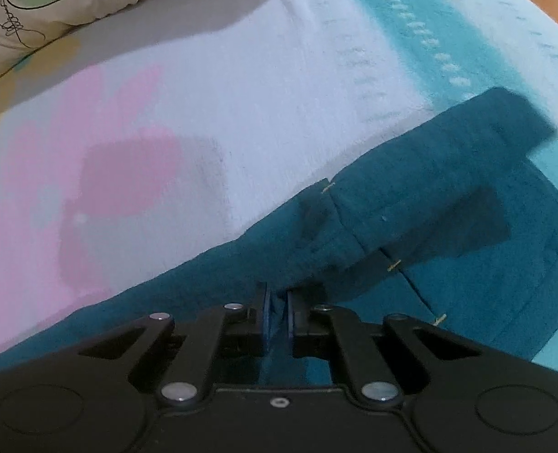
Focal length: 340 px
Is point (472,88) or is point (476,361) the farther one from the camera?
Point (472,88).
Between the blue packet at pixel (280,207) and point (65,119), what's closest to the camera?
No blue packet in view.
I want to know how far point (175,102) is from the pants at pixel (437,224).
0.219 m.
